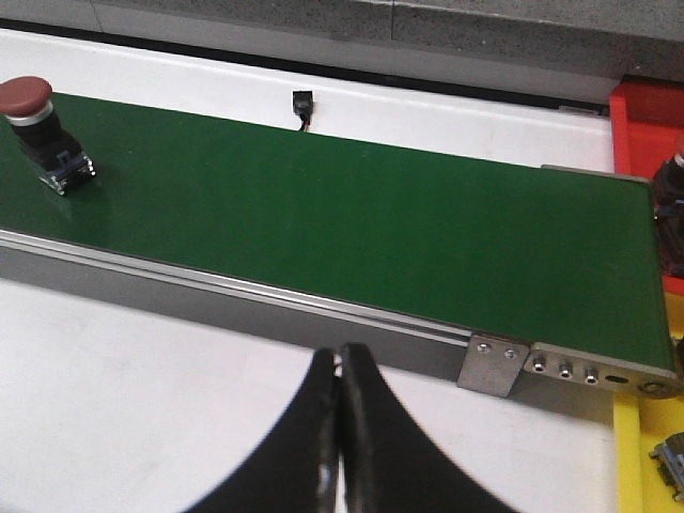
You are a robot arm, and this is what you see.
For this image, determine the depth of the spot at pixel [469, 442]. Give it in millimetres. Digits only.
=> 335
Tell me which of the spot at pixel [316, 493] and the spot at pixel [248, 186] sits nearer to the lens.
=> spot at pixel [316, 493]
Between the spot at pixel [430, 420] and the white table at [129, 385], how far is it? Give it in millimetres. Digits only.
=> 207
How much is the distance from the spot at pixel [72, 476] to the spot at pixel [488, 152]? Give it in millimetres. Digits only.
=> 424
